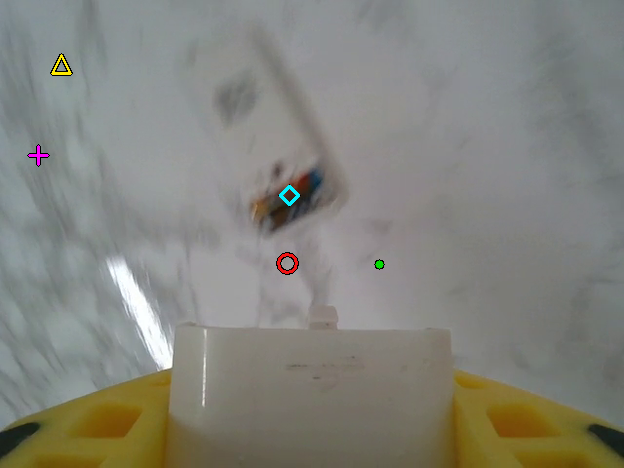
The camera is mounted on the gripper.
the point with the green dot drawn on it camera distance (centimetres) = 22.1
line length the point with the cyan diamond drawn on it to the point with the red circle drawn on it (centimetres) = 4.0
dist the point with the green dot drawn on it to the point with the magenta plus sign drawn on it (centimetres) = 22.8
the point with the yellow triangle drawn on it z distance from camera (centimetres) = 25.4
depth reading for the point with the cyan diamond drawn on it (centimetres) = 21.7
